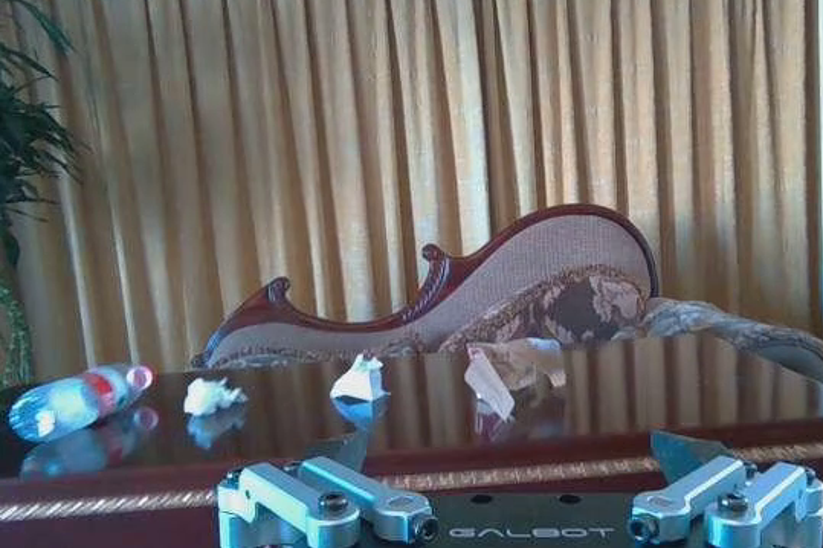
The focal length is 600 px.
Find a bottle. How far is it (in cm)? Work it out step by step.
Pixel: (55, 408)
Opposite edges: (74, 377), (90, 424)
Size in pixels = √((90 − 74)² + (424 − 377)²) = 50 px
Real size ≈ 5.8 cm
Depth = focal length × real size / size in pixels = 600 × 5.8 / 50 = 69.6 cm
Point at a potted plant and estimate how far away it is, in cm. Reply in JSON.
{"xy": [35, 141], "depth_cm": 224.1}
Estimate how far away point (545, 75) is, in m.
2.671
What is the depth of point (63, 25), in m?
2.541
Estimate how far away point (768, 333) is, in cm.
135.9
